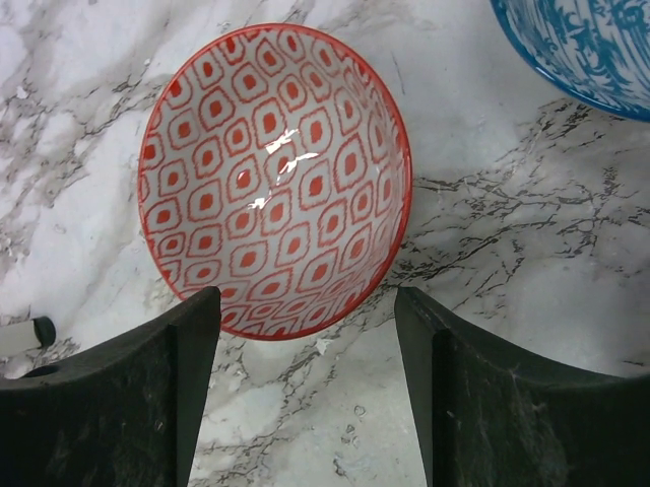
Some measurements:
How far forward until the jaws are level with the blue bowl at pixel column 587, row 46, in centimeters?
about 6.2 cm
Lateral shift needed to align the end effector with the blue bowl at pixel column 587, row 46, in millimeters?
right by 101 mm
